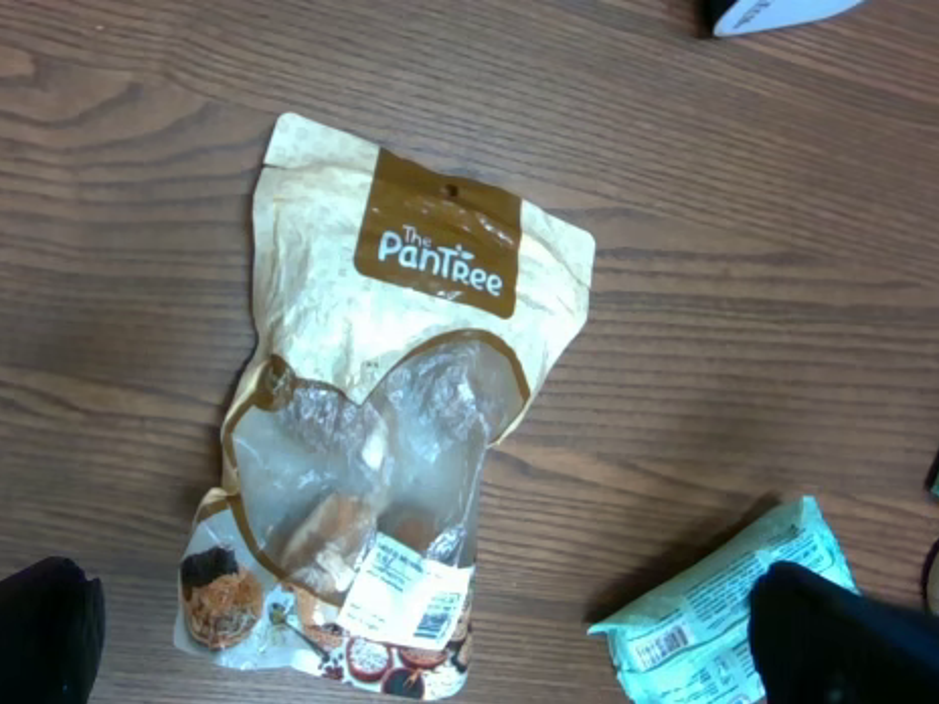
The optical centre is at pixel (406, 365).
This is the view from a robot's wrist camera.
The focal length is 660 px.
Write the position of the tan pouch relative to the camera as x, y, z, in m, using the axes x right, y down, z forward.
(0.008, -0.036, 0.262)

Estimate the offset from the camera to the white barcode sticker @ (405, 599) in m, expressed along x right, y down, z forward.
(0.000, 0.095, 0.266)

